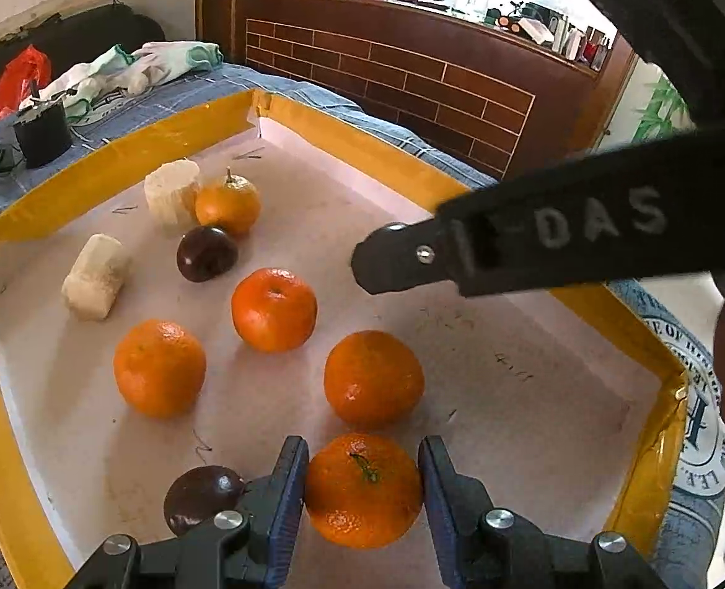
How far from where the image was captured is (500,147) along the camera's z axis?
0.787m

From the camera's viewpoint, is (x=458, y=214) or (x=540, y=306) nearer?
(x=458, y=214)

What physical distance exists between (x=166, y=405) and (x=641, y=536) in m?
0.173

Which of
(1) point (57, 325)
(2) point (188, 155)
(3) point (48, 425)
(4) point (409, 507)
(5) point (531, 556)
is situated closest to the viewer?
(5) point (531, 556)

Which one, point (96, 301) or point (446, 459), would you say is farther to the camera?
point (96, 301)

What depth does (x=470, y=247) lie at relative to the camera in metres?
0.064

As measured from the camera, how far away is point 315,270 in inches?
7.31

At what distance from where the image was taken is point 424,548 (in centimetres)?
10.9

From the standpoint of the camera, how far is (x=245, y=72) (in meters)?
0.401

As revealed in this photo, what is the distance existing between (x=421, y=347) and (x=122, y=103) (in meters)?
0.428

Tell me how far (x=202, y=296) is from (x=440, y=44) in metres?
0.817

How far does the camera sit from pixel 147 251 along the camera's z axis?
0.605 feet

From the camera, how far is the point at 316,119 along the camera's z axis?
22.1 centimetres

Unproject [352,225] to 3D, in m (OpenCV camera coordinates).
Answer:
(-0.005, -0.039, 0.211)

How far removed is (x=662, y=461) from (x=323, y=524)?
0.126 meters

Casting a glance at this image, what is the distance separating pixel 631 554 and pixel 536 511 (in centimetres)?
7.7

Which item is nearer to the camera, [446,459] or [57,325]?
[446,459]

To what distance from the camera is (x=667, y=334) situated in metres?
0.197

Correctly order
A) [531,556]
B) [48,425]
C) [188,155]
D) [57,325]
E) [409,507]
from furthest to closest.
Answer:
[188,155] > [57,325] > [48,425] > [409,507] > [531,556]

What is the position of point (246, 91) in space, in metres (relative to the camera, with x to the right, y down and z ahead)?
(-0.081, -0.149, 0.238)

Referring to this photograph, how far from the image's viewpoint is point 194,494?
96 mm

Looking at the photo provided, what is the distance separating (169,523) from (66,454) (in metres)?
0.066

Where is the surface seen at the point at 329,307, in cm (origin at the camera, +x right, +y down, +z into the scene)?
(-1.5, 0.6, 17.2)
